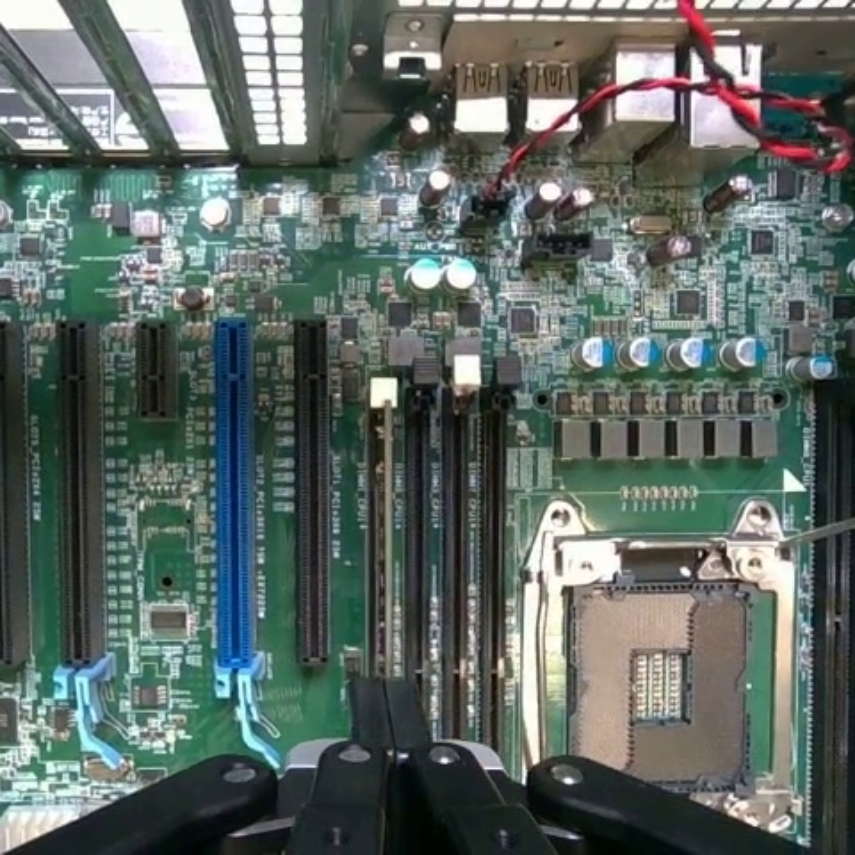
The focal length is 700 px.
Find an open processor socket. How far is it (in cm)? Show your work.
Location: (658, 665)
Edge pixels: (522, 666), (791, 664)
Span in the image = sqrt((791 - 522)^2 + (666 - 664)^2) = 269 px
Actual span ≈ 7.7 cm
Distance = focal length * actual span / span in the image = 700 * 7.7 / 269 = 20.0 cm
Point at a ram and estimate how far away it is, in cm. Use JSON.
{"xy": [382, 537], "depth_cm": 19.2}
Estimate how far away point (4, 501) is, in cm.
18.4
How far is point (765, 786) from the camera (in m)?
0.196
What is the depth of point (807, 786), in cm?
19.7
